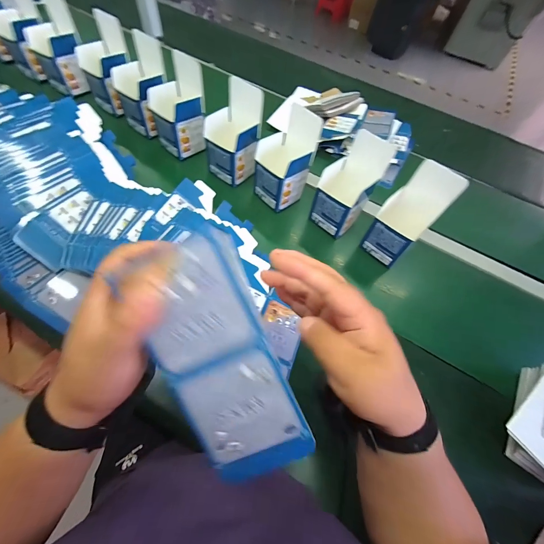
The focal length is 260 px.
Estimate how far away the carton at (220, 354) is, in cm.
18.9
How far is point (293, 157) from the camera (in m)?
0.497
